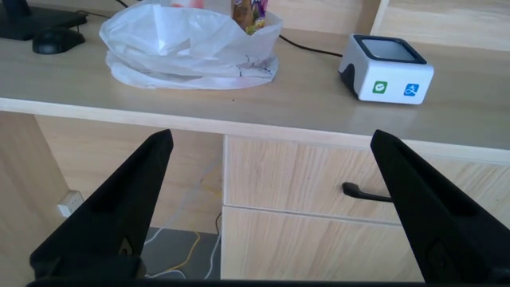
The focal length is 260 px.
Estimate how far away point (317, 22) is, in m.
0.69
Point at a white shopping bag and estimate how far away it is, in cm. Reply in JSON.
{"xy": [187, 44], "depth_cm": 27.0}
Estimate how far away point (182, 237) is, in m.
1.19
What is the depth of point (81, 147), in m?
0.98
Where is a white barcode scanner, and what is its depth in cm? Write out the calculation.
Position in the image: (386, 68)
Edge pixels: (340, 65), (432, 75)
Size in pixels = √((432 − 340)² + (75 − 65)²) = 93 px
True size ≈ 13.2 cm
Depth = focal length × true size / size in pixels = 260 × 13.2 / 93 = 36.9 cm
